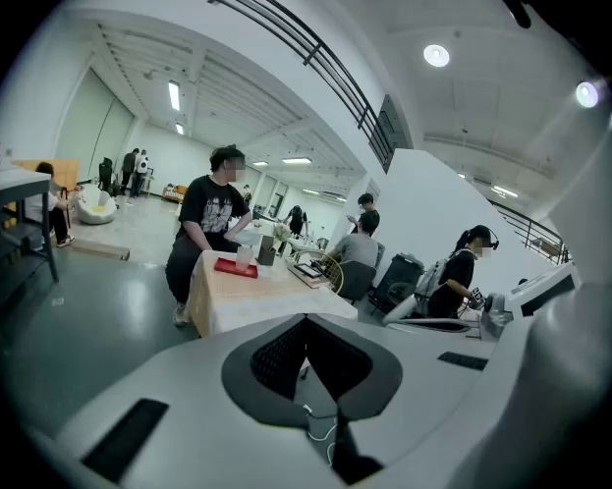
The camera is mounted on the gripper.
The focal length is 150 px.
depth at the cup: 2.1 feet
z offset pixel (320, 207) from pixel (412, 191): 9.9 feet
